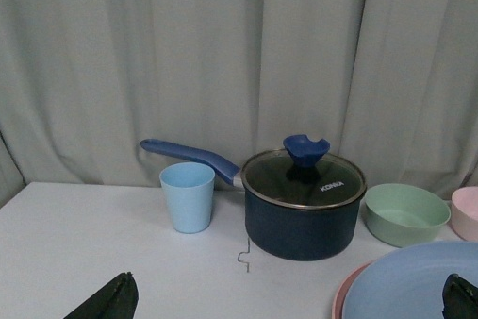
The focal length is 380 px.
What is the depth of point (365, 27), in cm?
47.2
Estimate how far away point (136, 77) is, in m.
0.540
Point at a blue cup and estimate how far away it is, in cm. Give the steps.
Pixel: (186, 205)
Edge pixels: (187, 162), (187, 232)
Size in pixels = 232 - 162 = 70 px
Physical size ≈ 10.2 cm
Distance from the camera = focal length · physical size / size in pixels = 380 · 10.2 / 70 = 55.4 cm
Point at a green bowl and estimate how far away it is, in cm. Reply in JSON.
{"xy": [405, 215], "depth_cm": 59.0}
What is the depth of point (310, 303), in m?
0.439
